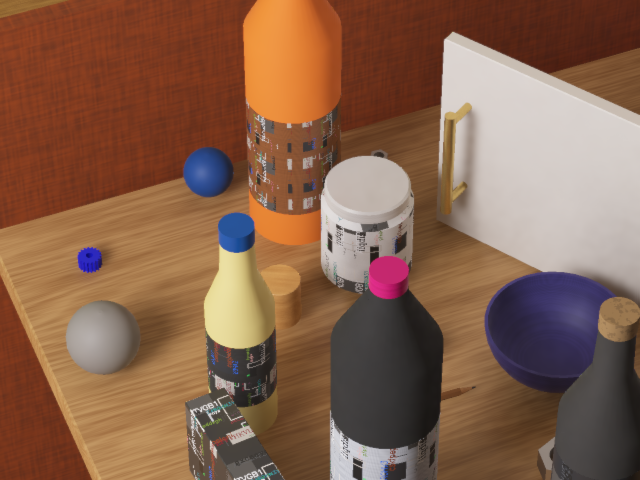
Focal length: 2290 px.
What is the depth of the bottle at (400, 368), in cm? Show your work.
True span: about 8.6 cm
Opposite edges: (330, 368), (441, 368)
Span in pixels = 441 - 330 = 111 px
Distance from the camera = focal length * true span / span in pixels = 2290 * 8.6 / 111 = 177.4 cm
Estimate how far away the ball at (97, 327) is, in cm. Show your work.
True span: about 6.6 cm
Opposite edges: (86, 304), (119, 370)
Span in pixels = sqrt((119 - 86)^2 + (370 - 304)^2) = 74 px
Distance from the camera = focal length * true span / span in pixels = 2290 * 6.6 / 74 = 204.2 cm
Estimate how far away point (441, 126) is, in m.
2.120
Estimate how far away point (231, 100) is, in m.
2.374
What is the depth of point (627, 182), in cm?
201.3
